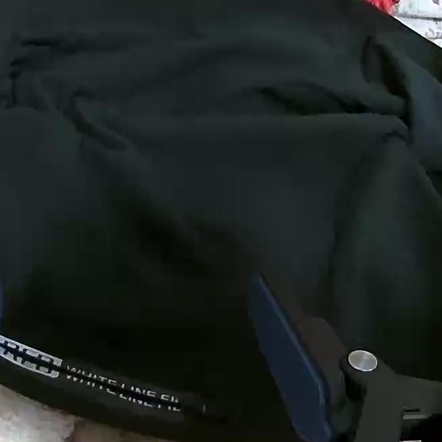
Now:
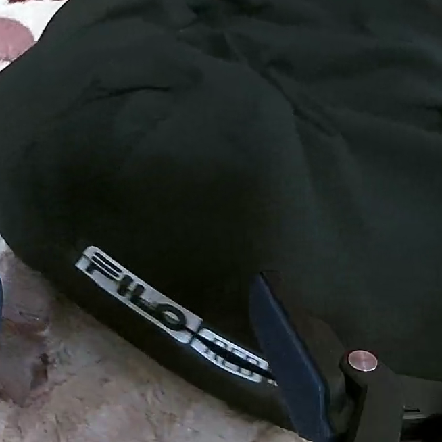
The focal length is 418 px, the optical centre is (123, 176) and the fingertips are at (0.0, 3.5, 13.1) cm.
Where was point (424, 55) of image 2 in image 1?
[253, 40]
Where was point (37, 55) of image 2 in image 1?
out of view
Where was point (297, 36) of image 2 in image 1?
[122, 59]
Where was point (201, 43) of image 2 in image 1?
[9, 94]
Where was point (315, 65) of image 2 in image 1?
[126, 85]
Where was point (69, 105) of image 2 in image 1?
out of view
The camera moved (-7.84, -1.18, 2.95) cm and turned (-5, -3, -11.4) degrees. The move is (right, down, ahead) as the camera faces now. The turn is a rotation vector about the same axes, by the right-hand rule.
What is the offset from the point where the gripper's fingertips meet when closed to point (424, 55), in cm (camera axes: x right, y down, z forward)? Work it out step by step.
In image 1: (253, 40)
Lens distortion: too large to triangulate
Depth ≈ 20.5 cm
Right of the camera ≈ 19.0 cm
Down from the camera ≈ -7.7 cm
Offset = (right, down, depth) - fingertips = (19.0, -7.7, 20.5) - (0.0, 3.5, 13.1) = (19.0, -11.2, 7.4) cm
Is that point where the fingertips would close? no
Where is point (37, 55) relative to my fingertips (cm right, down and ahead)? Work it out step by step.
In image 1: out of view, so can't triangulate
Depth ≈ 16.3 cm
Right of the camera ≈ -3.5 cm
Down from the camera ≈ -4.9 cm
Offset = (right, down, depth) - fingertips = (-3.5, -4.9, 16.3) - (0.0, 3.5, 13.1) = (-3.5, -8.4, 3.2) cm
Is that point where the fingertips would close? no
